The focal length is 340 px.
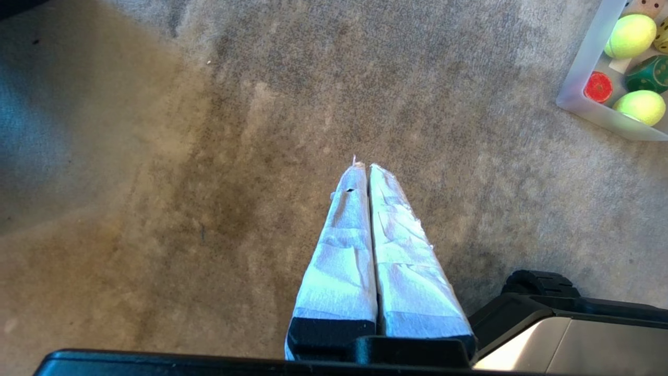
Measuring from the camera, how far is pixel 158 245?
1.877 feet

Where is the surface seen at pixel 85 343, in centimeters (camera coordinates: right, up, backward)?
(-42.1, -25.6, -57.2)

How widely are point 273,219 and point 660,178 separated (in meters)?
0.678

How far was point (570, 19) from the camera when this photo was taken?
574 mm

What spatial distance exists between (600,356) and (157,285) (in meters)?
0.619

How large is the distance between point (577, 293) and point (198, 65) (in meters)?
0.682

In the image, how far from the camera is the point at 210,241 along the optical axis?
0.574 meters

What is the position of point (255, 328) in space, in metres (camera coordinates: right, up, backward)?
(-0.135, -0.235, -0.585)

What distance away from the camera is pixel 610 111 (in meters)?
0.505

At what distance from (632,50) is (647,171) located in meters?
0.210

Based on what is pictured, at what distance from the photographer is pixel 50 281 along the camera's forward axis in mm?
572

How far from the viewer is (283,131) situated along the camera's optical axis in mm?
571

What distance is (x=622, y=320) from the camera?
34.3 cm

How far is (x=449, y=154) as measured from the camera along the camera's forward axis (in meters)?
0.574

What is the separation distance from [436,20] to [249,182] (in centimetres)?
41.8

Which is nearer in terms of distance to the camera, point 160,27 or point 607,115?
point 607,115

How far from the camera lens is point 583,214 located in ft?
1.916

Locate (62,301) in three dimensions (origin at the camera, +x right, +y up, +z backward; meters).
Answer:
(-0.462, -0.184, -0.574)

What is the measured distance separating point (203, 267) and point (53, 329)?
0.911 ft
